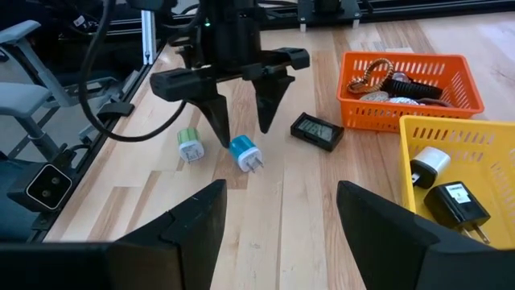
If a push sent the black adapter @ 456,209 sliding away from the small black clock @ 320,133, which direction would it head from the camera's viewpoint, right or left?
Right
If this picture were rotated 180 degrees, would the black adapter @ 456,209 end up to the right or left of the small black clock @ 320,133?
Left
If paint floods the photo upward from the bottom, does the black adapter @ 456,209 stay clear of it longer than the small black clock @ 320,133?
No
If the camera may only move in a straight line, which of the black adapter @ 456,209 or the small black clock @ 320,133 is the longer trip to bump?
The small black clock
